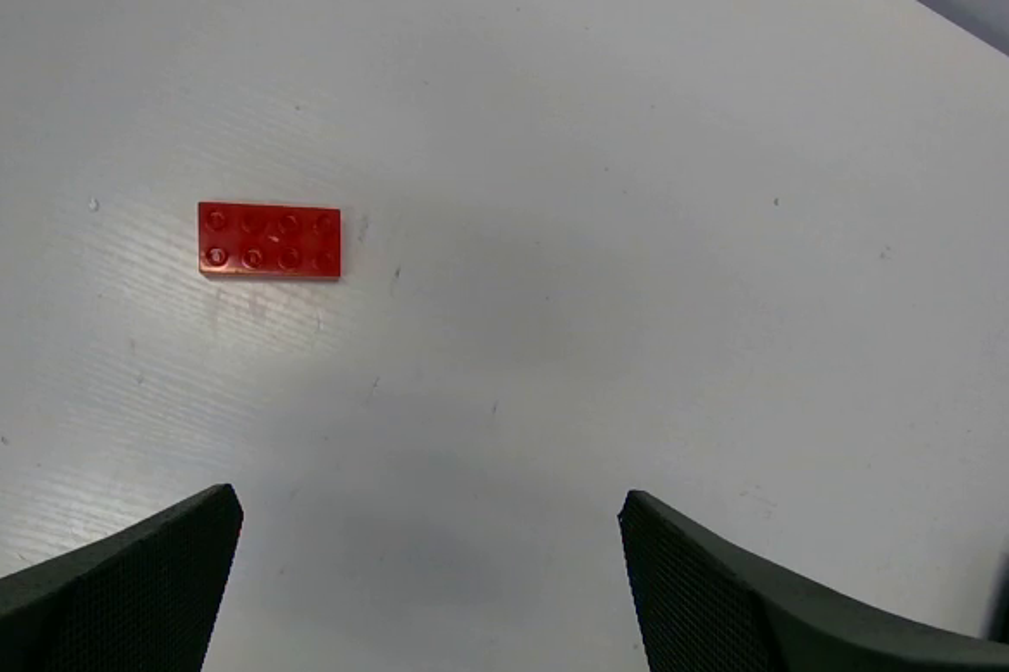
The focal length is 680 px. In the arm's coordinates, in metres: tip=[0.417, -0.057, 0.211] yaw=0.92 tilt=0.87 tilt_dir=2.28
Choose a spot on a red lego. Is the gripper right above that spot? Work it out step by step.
Red lego: pixel (246, 240)
Where the gripper would land: (352, 438)
Gap right in the picture ≈ -0.050 m
Gap up in the picture ≈ 0.091 m
Picture right, in the arm's axes = (cos(yaw), sin(yaw)) = (cos(0.92), sin(0.92)) = (0.606, 0.796)
Picture up, in the arm's axes = (-sin(yaw), cos(yaw)) = (-0.796, 0.606)
Move = gap right × picture right + gap up × picture up = -0.050 × (0.606, 0.796) + 0.091 × (-0.796, 0.606) = (-0.103, 0.015) m
Target = tip + move = (0.417, -0.057) + (-0.103, 0.015) = (0.314, -0.042) m
Distance to move = √((-0.103)² + 0.015²) = 0.104 m
Lined up (within 0.02 m)? 0.104 ≥ 0.02, so no
